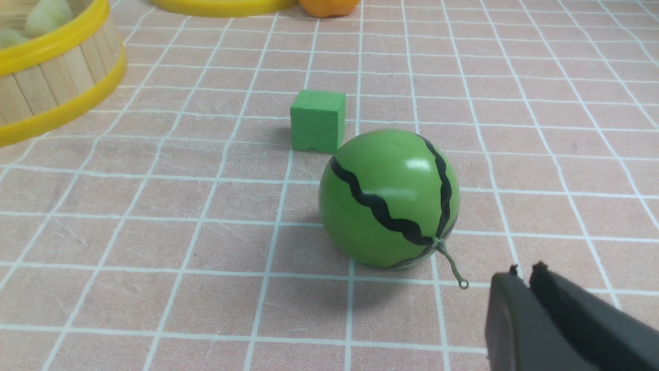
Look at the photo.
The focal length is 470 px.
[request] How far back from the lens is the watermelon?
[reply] 22.2 centimetres
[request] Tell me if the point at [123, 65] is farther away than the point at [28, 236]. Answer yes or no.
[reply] Yes
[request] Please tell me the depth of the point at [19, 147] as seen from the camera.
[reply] 35.8 centimetres
